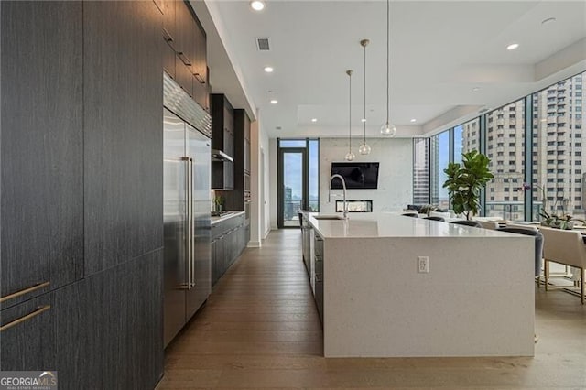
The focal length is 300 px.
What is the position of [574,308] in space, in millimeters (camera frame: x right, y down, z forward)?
(2940, 1190, 3137)

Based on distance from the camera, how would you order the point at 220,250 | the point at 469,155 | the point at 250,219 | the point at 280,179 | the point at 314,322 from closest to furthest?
the point at 314,322
the point at 220,250
the point at 469,155
the point at 250,219
the point at 280,179

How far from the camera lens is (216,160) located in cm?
538

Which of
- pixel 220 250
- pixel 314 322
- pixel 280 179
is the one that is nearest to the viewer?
pixel 314 322

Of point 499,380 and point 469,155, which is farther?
point 469,155

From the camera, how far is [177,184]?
2.34 m

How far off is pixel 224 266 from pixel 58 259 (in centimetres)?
341

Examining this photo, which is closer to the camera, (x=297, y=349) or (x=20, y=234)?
(x=20, y=234)

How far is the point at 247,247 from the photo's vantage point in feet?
22.5

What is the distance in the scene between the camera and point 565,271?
177 inches

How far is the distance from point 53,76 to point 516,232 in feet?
12.5

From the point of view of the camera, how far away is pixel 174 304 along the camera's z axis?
2.32m

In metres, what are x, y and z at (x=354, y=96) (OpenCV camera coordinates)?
(1.30, -2.07, 6.30)

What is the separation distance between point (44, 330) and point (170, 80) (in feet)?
6.01

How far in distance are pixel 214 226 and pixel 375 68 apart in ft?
11.5

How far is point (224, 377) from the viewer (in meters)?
1.99

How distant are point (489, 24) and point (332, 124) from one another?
6.60 metres

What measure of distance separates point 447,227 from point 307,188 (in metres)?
7.76

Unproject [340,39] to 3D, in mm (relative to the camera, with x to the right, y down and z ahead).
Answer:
(617, -2031, 3932)

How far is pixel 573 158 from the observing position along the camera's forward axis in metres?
5.05

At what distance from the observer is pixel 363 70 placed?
16.1 ft

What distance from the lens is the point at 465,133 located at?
8.38 metres
